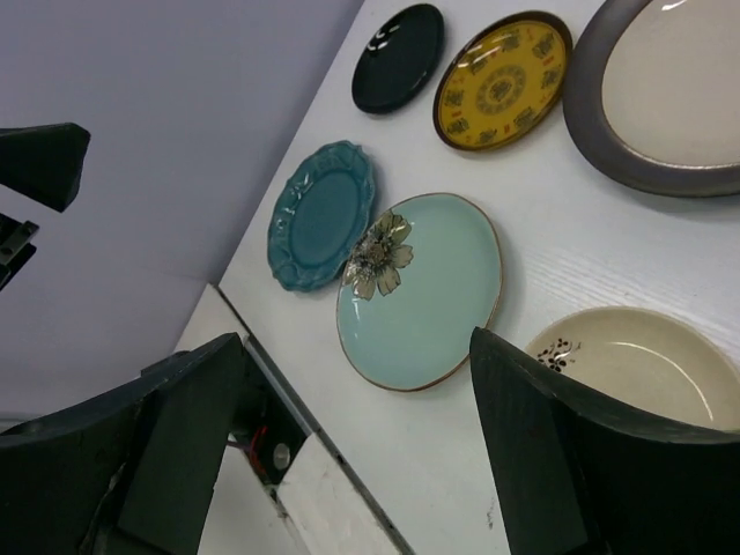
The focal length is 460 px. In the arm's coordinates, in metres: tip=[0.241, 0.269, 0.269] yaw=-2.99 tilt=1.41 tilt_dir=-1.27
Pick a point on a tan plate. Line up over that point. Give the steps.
Tan plate: at (648, 370)
Spot straight below the gripper: (611, 428)
Error right in the image: about 0.032 m
Error up in the image: about 0.033 m
Image right, in the arm's axes = (cos(yaw), sin(yaw)) = (cos(-2.99), sin(-2.99)) = (-0.989, -0.151)
Image up, in the arm's axes = (-sin(yaw), cos(yaw)) = (0.151, -0.989)
Move = error right * image right + error up * image up = 0.032 * (-0.989, -0.151) + 0.033 * (0.151, -0.989) = (-0.027, -0.037) m
Target = tip + move = (0.241, 0.269) + (-0.027, -0.037) = (0.214, 0.232) m
Distance to move = sqrt((-0.027)^2 + (-0.037)^2) = 0.046 m
Lined up to begin with (within 0.02 m)? 0.046 >= 0.02, so no
